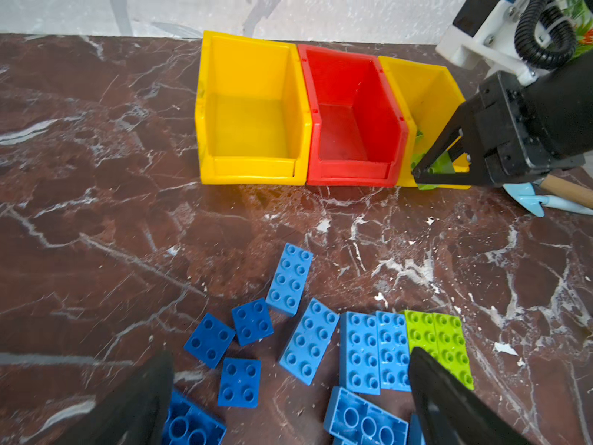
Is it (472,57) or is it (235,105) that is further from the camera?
(235,105)

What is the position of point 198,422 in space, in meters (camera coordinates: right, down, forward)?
(-0.075, 0.142, 0.189)

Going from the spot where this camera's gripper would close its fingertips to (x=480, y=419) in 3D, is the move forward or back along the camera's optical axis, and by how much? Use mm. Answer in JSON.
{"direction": "back", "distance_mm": 32}

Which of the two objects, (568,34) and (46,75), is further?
(46,75)

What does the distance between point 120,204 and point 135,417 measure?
0.839 feet

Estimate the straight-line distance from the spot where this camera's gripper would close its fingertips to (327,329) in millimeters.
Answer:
152

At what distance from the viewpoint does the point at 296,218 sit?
12.16 inches

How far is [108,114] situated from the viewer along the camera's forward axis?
0.32 meters

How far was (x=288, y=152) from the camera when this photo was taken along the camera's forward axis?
346 millimetres

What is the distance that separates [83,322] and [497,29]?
413 millimetres

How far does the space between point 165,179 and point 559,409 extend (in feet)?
1.63

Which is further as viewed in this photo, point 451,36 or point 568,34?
point 451,36

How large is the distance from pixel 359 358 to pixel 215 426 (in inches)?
5.14

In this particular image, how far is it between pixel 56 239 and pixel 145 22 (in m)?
0.37

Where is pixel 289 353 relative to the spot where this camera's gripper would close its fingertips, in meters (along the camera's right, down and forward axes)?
(-0.003, 0.057, 0.125)

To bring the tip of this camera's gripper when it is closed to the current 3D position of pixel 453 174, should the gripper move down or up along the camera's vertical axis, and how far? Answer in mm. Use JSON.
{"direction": "up", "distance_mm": 90}

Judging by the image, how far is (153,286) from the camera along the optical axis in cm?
24.1

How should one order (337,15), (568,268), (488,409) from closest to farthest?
(488,409), (568,268), (337,15)

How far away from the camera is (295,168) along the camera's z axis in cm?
28.9

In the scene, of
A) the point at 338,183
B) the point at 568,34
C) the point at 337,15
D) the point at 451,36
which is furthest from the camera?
the point at 337,15

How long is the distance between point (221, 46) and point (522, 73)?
0.31 m

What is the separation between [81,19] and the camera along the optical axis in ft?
1.25

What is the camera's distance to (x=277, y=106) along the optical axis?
0.39 metres

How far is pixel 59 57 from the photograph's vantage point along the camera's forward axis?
344mm

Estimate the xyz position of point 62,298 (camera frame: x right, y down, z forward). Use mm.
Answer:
(-212, 64, 221)

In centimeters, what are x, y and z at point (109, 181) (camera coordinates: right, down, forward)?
(-21.3, -4.4, 27.9)

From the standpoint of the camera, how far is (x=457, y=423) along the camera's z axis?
68mm
